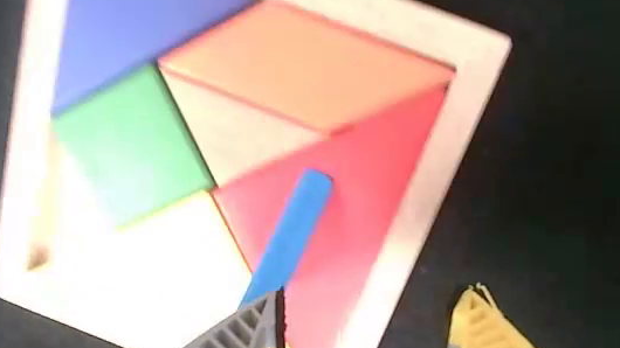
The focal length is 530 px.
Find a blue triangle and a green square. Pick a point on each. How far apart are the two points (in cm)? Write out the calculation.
Blue triangle: at (136, 6), depth ~ 14.1 cm
Green square: at (128, 138), depth ~ 15.7 cm
Gap across the image ~ 3.3 cm
Depth gap = 15.7 - 14.1 = 1.6 cm
Straight-line distance = sqrt(gap across the image**2 + depth gap**2) = sqrt(3.3**2 + 1.6**2) = 3.7 cm
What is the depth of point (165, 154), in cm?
15.6
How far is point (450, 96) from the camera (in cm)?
13.6
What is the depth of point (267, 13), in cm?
13.7
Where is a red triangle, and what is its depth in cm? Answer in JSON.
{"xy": [370, 159], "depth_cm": 14.4}
